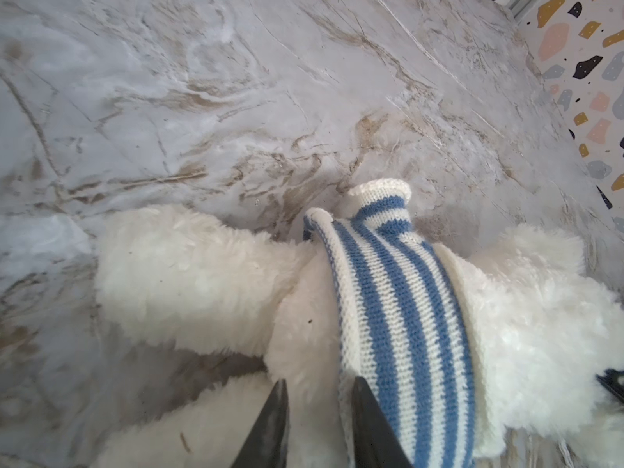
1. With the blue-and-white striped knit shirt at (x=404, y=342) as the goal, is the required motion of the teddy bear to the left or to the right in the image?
left
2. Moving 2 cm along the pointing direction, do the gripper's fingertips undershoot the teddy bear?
Yes.
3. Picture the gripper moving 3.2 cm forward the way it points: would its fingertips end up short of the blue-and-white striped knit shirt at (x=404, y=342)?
No.
